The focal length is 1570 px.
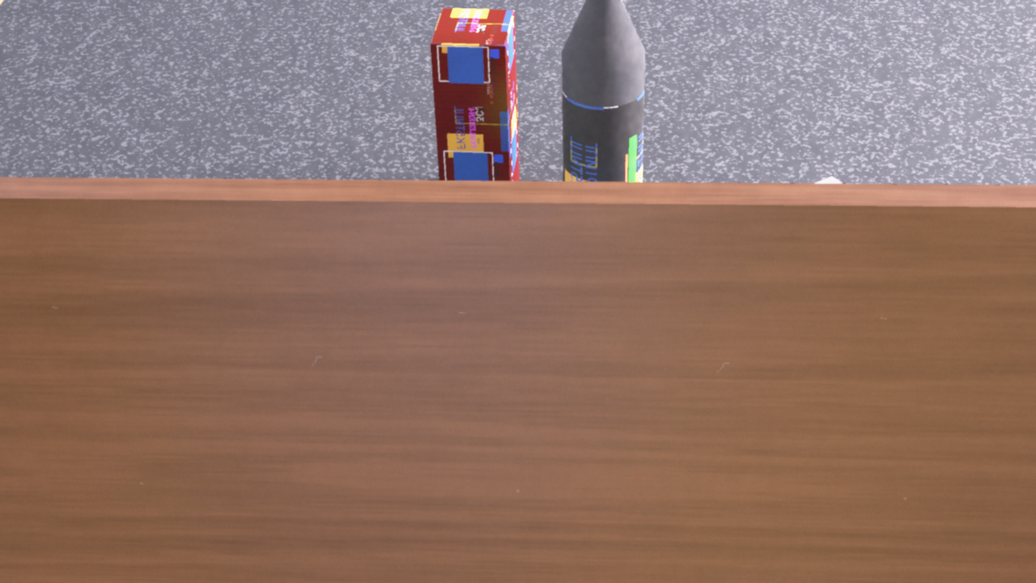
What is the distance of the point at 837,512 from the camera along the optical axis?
88.3 centimetres

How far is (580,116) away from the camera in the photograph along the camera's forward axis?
1.436m

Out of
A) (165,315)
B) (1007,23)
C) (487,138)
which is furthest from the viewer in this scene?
(1007,23)

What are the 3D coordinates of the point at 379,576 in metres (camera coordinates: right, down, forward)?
(-0.082, 0.169, 0.934)

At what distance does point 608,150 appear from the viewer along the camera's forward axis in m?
1.450

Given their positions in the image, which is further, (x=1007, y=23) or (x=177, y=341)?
(x=1007, y=23)

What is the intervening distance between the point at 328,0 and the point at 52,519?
115.3cm

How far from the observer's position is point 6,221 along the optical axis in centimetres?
79.7

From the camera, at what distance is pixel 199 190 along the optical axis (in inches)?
31.07

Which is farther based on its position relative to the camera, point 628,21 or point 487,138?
point 487,138

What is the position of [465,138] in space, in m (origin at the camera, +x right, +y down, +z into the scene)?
(-0.050, -0.146, 1.503)

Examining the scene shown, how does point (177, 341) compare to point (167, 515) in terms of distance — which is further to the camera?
point (167, 515)

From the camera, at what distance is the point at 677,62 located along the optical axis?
1805 mm

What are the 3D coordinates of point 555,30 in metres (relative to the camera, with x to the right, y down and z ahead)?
(0.045, -0.312, 1.879)

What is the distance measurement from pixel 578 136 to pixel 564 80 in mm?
53

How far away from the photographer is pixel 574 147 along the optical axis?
1.462 metres

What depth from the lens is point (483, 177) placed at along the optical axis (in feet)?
5.008

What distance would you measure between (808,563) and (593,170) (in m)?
0.626

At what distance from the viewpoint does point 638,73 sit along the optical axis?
1.420 metres

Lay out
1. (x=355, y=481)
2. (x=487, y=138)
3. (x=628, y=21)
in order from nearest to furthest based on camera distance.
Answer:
(x=355, y=481)
(x=628, y=21)
(x=487, y=138)

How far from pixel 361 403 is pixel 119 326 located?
0.442 feet

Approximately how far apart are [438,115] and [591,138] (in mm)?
152

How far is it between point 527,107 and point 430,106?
0.107m
